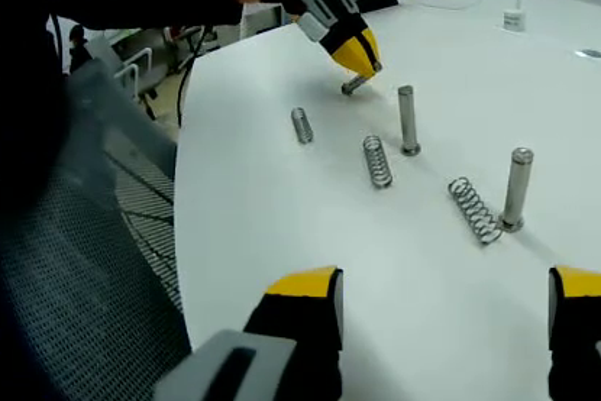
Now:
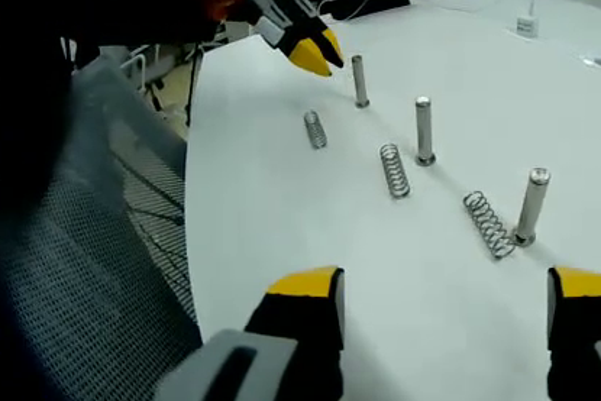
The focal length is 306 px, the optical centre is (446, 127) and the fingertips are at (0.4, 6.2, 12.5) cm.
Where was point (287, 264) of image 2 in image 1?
[281, 263]
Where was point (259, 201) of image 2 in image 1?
[247, 197]
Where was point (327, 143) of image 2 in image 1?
[313, 138]
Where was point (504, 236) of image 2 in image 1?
[490, 221]
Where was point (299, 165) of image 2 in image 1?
[285, 161]
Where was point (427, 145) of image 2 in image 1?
[412, 135]
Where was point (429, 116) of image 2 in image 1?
[412, 104]
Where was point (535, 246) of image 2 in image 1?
[523, 233]
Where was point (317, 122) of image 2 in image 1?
[304, 118]
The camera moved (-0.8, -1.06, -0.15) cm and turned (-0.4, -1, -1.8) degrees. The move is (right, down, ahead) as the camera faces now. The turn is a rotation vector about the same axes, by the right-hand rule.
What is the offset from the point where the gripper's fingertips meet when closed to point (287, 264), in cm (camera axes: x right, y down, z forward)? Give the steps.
In image 1: (281, 263)
Lens distortion: too large to triangulate
Depth by eye ≈ 16.4 cm
Right of the camera ≈ -10.3 cm
Down from the camera ≈ 8.9 cm
Offset = (right, down, depth) - fingertips = (-10.3, 8.9, 16.4) - (0.4, 6.2, 12.5) = (-10.7, 2.7, 3.9) cm
Would closing now pinch that exact spot? no
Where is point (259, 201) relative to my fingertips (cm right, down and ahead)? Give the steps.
In image 1: (247, 197)
Lens distortion: too large to triangulate
Depth by eye ≈ 20.7 cm
Right of the camera ≈ -15.0 cm
Down from the camera ≈ 6.0 cm
Offset = (right, down, depth) - fingertips = (-15.0, 6.0, 20.7) - (0.4, 6.2, 12.5) = (-15.4, -0.2, 8.2) cm
Would closing now pinch that exact spot? no
